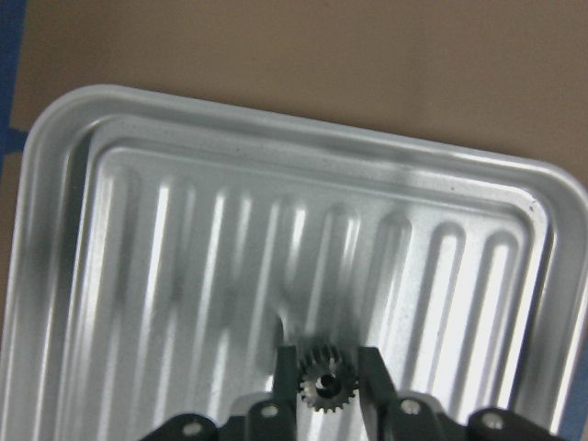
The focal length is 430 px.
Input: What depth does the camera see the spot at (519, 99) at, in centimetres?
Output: It's roughly 16.3 centimetres from the lens.
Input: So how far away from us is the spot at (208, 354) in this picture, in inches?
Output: That's 6.6 inches.
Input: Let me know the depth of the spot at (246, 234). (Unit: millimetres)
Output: Roughly 163 millimetres from the viewpoint.
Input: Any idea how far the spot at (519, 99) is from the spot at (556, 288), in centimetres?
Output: Looks like 7.5 centimetres.
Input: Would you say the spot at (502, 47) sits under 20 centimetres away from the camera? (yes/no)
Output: yes
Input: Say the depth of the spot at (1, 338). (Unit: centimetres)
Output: I'd say 16.4 centimetres.
